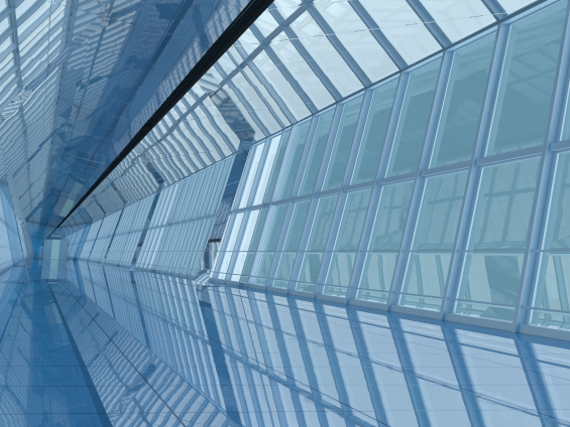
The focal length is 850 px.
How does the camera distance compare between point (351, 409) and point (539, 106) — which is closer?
point (351, 409)

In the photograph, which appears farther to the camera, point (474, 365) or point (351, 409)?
point (474, 365)

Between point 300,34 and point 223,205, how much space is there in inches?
589

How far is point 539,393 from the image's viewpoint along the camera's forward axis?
20.0 ft

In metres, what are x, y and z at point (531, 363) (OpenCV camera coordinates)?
(2.02, 1.16, 7.88)

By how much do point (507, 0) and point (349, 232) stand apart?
23.8 meters

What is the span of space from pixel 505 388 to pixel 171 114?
41.9 ft

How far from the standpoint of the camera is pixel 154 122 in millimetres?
19982

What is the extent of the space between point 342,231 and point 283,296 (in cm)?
1655

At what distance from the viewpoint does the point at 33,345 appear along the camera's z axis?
25.9ft

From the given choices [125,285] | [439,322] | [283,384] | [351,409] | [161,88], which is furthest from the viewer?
[125,285]

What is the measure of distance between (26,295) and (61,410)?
1236 centimetres

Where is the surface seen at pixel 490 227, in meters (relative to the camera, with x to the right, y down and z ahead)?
(8.32, 0.38, 36.98)

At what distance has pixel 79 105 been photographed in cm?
1872

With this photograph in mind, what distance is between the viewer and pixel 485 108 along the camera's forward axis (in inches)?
535

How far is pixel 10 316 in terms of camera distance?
11.2 meters

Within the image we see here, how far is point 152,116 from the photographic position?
18947 millimetres

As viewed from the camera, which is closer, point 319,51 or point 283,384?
point 283,384

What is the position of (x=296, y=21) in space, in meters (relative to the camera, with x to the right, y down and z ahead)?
(0.16, -2.42, 10.90)

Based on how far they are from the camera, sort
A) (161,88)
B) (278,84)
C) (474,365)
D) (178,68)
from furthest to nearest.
(278,84)
(161,88)
(178,68)
(474,365)

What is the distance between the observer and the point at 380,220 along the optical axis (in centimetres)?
3521

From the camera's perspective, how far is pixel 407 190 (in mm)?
35782

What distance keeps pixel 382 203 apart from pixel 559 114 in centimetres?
2385
